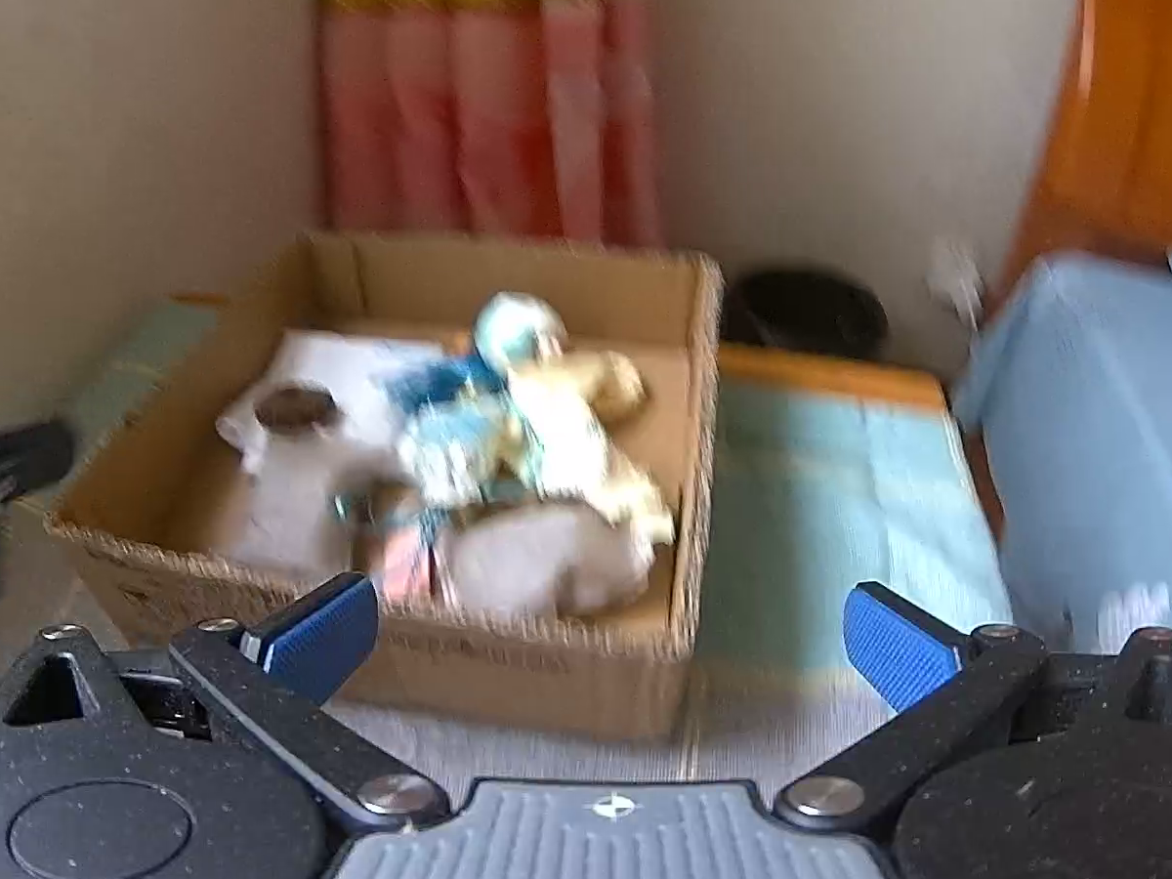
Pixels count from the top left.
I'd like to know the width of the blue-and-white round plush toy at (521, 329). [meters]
Approx. 0.046 metres.
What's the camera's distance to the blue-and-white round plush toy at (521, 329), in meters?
Approx. 0.366 metres.
